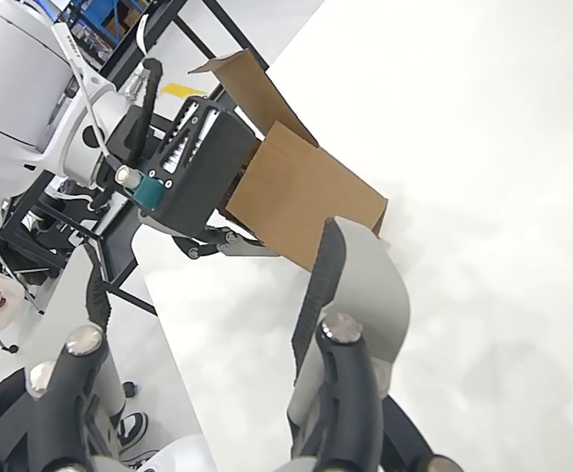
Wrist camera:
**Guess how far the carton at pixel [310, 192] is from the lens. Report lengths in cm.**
About 28 cm.

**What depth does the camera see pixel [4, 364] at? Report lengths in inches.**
About 73 in.

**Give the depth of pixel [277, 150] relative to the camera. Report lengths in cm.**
About 26 cm.

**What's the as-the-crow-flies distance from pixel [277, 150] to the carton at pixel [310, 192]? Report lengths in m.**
About 0.04 m.

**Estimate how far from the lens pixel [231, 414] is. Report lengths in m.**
About 0.35 m.

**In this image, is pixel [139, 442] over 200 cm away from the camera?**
No.

